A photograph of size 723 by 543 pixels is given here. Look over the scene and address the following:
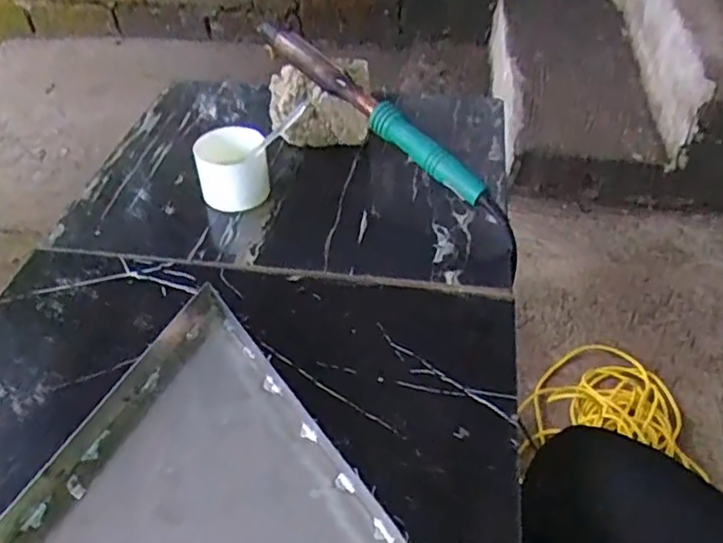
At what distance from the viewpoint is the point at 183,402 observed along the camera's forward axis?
45.0cm

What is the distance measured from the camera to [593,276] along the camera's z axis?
145.2 centimetres

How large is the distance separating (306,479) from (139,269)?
0.813 feet

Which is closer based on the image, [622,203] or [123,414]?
[123,414]

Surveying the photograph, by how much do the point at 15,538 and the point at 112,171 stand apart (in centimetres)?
38.2

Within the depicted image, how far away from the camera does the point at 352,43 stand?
102.09 inches

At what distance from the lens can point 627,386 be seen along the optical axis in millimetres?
1180

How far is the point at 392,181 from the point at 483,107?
171 millimetres

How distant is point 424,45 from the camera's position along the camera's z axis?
254.0cm

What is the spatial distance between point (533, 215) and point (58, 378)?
4.390ft

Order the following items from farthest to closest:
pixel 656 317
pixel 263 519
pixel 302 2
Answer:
pixel 302 2
pixel 656 317
pixel 263 519

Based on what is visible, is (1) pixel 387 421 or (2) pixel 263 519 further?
(1) pixel 387 421

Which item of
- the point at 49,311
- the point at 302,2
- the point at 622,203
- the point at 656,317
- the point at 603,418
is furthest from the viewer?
the point at 302,2

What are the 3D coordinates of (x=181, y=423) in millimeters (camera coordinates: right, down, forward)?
(-121, 103, 436)

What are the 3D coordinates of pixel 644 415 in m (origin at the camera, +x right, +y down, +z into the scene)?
(0.490, 0.249, 1.117)

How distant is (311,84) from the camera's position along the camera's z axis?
65.1 centimetres

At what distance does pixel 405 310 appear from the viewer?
20.15 inches

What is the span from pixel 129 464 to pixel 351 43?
2.42 meters

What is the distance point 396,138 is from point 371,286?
0.15 meters

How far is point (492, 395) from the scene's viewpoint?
46.1 centimetres

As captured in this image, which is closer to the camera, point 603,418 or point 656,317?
point 603,418

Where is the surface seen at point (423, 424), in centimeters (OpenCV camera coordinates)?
(4.3, 10.5, 44.2)

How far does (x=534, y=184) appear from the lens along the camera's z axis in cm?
162.9
